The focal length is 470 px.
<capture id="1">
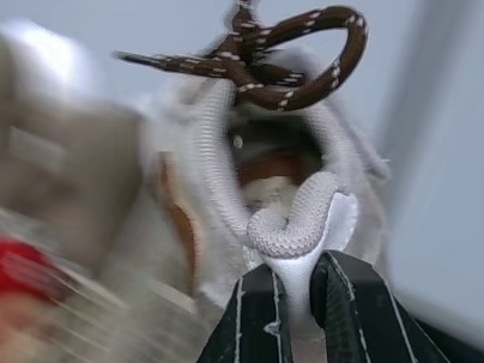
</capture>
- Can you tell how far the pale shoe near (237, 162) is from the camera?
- Approx. 0.133 metres
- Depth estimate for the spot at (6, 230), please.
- Approx. 0.314 metres
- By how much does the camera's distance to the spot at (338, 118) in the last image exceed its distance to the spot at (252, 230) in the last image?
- Approx. 0.031 metres
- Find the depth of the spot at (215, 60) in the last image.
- Approx. 0.135 metres
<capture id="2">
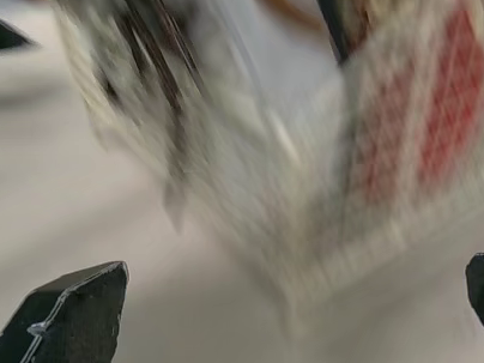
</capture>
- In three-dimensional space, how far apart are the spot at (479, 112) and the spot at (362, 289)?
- Approx. 0.097 metres
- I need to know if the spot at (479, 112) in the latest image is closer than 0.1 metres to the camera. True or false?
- False
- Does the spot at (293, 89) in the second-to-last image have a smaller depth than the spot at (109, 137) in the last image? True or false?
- True
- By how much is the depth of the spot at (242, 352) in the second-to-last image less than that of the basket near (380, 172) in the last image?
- 0.125 metres
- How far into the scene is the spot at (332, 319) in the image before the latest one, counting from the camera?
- Approx. 0.084 metres
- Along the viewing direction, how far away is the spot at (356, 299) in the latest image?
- Approx. 0.211 metres
